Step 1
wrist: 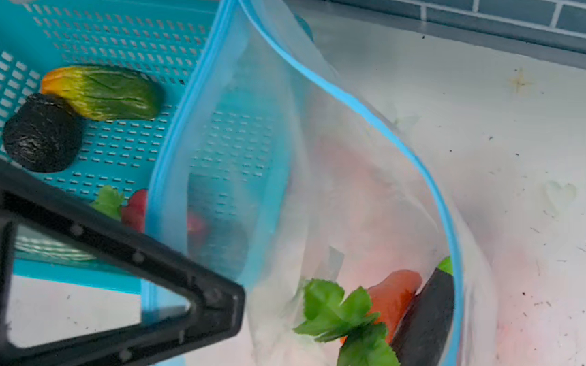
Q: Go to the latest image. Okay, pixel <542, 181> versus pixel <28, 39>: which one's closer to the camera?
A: pixel <542, 181>
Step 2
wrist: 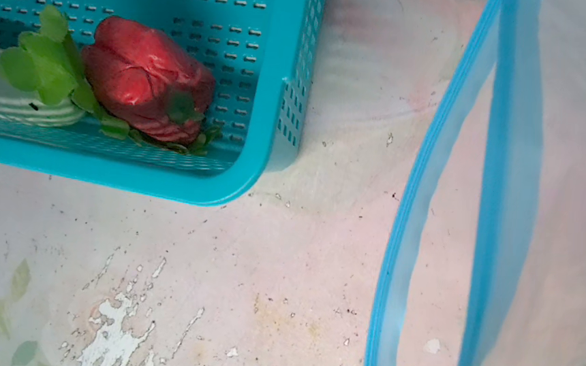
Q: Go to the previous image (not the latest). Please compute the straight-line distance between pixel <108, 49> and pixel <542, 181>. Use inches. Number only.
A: 19.0
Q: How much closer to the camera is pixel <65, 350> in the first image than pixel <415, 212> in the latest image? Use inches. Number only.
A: 6.7
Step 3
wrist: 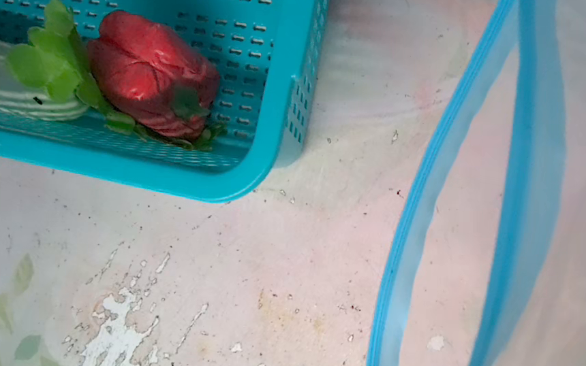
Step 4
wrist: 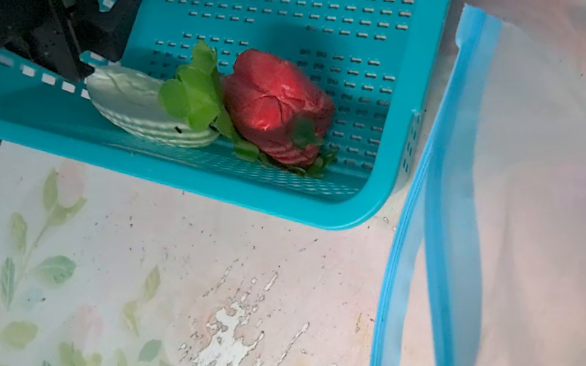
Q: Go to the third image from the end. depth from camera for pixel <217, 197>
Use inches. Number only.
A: 9.5
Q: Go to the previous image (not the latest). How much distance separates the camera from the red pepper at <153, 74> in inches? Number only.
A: 12.8
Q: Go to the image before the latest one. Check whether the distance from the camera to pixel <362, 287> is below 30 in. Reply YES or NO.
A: YES.
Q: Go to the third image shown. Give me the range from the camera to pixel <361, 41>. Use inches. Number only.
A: 13.5
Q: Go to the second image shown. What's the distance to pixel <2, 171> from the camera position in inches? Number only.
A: 17.8
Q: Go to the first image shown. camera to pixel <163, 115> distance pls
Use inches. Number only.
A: 23.9
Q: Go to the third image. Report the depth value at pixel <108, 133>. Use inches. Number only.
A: 13.5
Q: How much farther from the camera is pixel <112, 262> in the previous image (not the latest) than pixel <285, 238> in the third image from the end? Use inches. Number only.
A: 2.2
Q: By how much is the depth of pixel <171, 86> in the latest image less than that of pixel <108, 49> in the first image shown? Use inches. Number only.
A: 11.0
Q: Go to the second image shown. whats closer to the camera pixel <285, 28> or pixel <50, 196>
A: pixel <285, 28>
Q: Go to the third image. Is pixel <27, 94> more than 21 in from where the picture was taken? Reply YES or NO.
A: NO.
